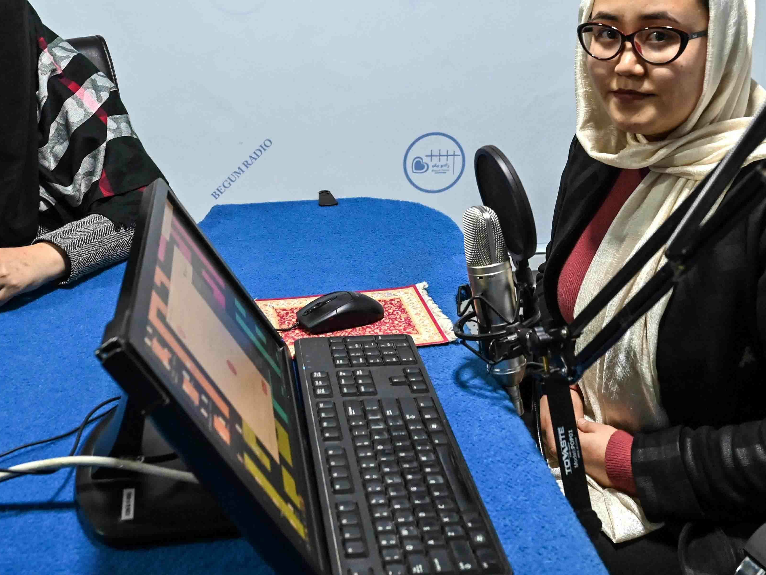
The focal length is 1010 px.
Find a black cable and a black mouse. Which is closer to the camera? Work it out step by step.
Black cable: at (19, 449), depth ≈ 89.5 cm
Black mouse: at (339, 311), depth ≈ 110.2 cm
Compare the depths: 89.5 < 110.2
Answer: black cable
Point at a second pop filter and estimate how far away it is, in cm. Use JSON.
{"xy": [506, 200], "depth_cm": 84.4}
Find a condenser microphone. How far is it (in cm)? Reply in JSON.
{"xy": [493, 290], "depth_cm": 94.0}
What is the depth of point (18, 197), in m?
1.449
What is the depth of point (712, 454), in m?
0.997
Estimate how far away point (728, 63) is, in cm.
110.8
